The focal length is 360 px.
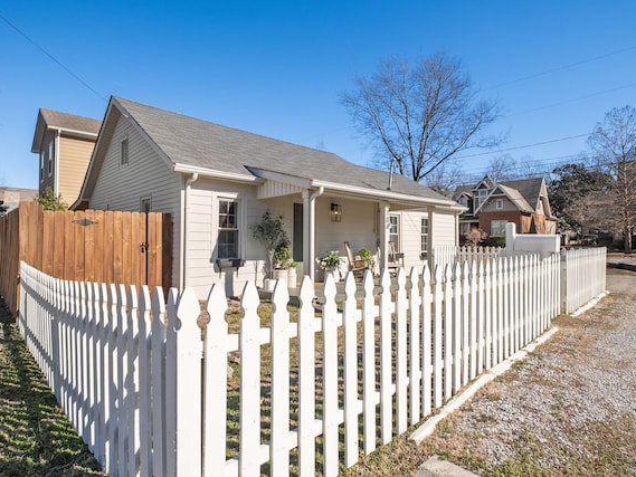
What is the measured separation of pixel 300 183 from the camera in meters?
7.92

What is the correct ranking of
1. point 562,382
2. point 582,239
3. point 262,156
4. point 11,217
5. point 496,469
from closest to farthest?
1. point 496,469
2. point 562,382
3. point 11,217
4. point 262,156
5. point 582,239

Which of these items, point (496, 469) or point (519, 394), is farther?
point (519, 394)

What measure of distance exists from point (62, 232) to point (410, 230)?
11133 millimetres

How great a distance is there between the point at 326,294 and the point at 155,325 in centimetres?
92

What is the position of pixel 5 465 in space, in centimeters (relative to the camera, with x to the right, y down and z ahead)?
(-195, 141, 227)

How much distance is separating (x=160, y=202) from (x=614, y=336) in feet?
30.2

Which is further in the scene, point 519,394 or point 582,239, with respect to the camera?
point 582,239

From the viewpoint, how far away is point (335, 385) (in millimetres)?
2229

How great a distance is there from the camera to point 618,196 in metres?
29.3

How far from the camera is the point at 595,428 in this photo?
2713 millimetres

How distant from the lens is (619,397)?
10.7 ft

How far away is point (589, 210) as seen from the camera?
3117 cm

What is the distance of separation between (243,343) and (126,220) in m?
7.24

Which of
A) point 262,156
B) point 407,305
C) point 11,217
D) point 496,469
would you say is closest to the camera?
point 496,469

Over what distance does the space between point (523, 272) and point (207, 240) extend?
6.38 metres

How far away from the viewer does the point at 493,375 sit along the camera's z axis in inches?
145

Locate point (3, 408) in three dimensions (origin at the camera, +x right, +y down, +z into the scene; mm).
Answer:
(-2618, 1415, 3033)

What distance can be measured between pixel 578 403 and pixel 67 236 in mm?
8012

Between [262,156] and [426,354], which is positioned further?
[262,156]

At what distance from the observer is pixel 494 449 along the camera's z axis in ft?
7.95

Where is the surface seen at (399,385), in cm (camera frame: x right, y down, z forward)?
(60, 108, 267)

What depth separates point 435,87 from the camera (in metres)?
24.7
